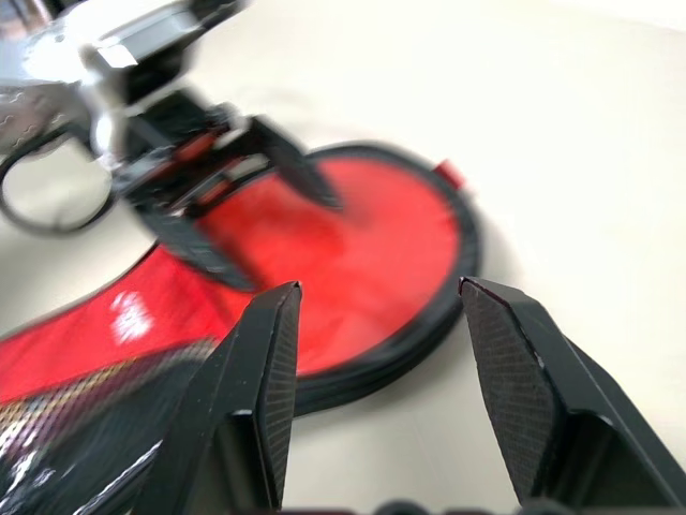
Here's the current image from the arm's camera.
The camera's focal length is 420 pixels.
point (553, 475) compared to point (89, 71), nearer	Point (553, 475).
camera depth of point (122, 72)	170 millimeters.
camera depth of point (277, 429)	69 millimeters.
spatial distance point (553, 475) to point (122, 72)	196 millimeters.
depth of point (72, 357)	209 millimeters.
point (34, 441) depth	186 millimeters.
